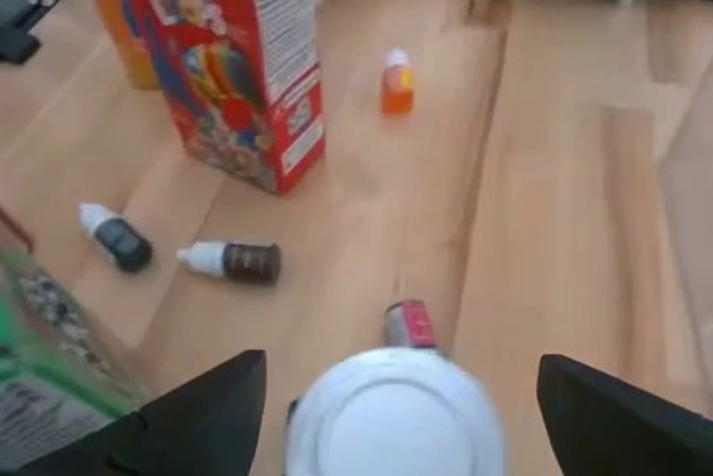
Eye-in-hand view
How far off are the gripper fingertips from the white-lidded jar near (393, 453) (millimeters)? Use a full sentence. The separation between the fingertips and the white-lidded jar near (393, 453) measures 18 mm.
